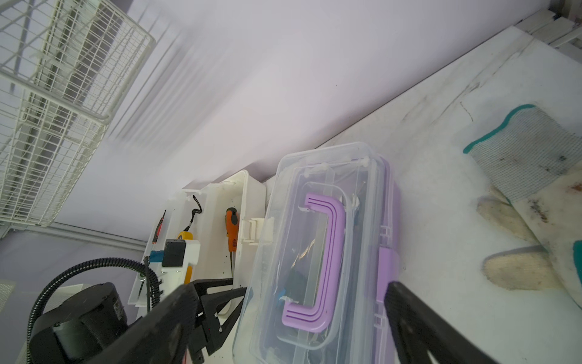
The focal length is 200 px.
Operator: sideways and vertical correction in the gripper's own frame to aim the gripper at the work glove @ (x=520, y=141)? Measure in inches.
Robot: Right by 9.1 inches, then up by 1.1 inches
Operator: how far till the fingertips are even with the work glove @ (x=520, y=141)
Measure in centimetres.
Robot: About 13.6 centimetres
